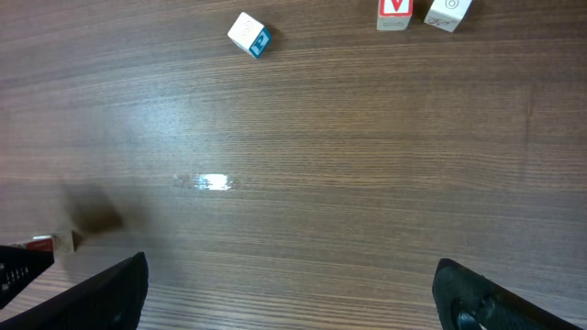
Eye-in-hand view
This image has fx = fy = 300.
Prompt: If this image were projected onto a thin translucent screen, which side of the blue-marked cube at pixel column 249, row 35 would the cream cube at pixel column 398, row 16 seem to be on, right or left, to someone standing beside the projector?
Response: Right

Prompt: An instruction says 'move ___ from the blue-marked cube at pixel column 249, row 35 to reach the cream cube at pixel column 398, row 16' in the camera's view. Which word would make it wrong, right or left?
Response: Left

